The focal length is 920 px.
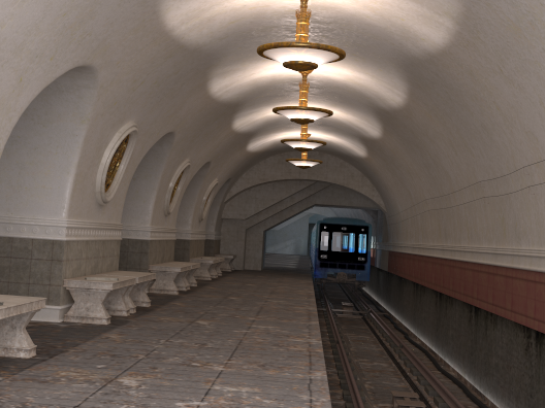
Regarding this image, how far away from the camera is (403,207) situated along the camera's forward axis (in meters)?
24.6

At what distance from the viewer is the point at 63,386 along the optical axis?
21.8 ft

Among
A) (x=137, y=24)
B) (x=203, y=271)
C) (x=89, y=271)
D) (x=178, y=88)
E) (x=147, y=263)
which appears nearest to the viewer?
(x=137, y=24)

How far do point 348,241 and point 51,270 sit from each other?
25520 millimetres

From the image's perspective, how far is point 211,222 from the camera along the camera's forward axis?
95.1ft

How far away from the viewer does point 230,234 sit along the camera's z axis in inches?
1226

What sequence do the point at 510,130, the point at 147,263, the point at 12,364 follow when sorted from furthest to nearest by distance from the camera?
the point at 147,263, the point at 510,130, the point at 12,364

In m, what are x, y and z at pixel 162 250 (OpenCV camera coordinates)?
(-2.23, 0.95, 18.59)

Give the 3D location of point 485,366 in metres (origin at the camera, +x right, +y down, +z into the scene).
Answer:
(3.21, 2.44, 14.13)

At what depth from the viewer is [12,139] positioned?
1089 centimetres

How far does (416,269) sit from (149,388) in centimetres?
1626

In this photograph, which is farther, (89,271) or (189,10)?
(89,271)

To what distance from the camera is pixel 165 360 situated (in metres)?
8.38

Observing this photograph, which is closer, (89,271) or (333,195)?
(89,271)

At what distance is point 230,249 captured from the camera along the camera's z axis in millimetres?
31117

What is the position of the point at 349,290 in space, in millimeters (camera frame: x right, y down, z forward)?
(3383, 3785, 40968)

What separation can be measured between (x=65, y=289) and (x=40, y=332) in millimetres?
1373

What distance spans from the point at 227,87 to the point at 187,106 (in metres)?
0.90

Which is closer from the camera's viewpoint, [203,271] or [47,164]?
[47,164]

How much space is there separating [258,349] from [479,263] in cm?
580

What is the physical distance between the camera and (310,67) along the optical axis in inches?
402

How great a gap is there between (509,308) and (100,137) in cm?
576

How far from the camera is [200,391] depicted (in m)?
6.89
